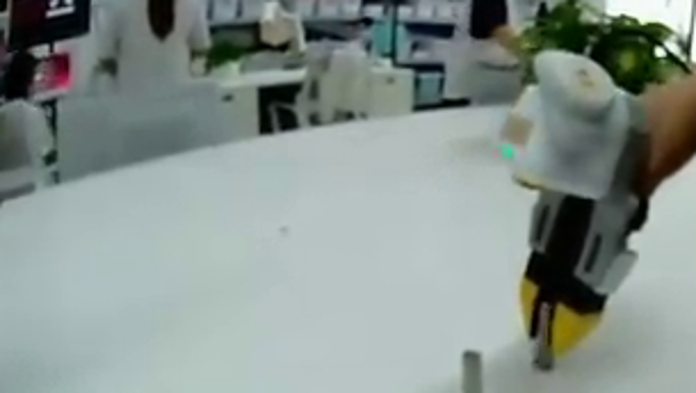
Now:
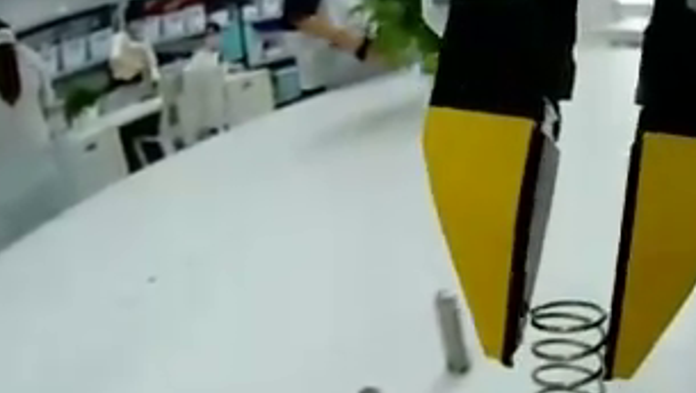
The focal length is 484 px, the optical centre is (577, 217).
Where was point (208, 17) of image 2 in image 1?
[363, 6]
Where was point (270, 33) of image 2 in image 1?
[421, 36]
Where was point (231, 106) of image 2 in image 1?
[372, 96]
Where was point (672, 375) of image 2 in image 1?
out of view
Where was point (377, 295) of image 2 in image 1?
[487, 293]
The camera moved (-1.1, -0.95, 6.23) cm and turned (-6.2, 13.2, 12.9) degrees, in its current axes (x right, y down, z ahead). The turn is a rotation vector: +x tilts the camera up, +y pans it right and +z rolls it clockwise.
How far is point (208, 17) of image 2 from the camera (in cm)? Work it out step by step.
In image 1: (363, 6)
Lens distortion: too large to triangulate
Depth ≈ 321.6 cm
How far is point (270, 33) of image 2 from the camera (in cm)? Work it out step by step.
In image 1: (421, 36)
Lens distortion: too large to triangulate
Depth ≈ 371.9 cm
